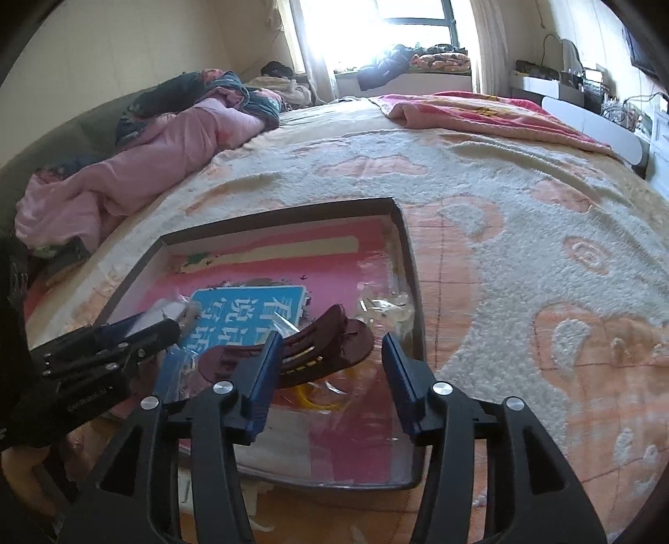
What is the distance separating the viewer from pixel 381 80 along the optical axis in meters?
1.93

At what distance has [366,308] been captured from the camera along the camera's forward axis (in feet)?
0.47

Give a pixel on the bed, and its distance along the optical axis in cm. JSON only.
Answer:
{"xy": [522, 250], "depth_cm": 19.3}

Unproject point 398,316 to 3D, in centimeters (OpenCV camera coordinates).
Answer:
(3.7, 2.3, 13.7)

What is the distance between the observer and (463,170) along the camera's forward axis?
0.34m

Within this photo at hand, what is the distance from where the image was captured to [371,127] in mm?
593

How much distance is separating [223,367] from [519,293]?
0.720 feet

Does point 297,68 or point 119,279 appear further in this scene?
point 297,68

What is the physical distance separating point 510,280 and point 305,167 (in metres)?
0.40

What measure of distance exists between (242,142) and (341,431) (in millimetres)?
982

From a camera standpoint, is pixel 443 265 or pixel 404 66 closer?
pixel 443 265

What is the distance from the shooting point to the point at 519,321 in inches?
5.75

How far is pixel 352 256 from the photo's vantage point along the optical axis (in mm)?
233

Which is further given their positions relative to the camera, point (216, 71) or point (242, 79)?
point (242, 79)

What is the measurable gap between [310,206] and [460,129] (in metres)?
0.48

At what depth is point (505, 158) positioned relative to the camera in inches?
13.52

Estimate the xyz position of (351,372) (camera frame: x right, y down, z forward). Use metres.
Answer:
(0.011, 0.053, 0.133)

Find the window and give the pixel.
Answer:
(401, 21)

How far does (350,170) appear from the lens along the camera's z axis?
389mm
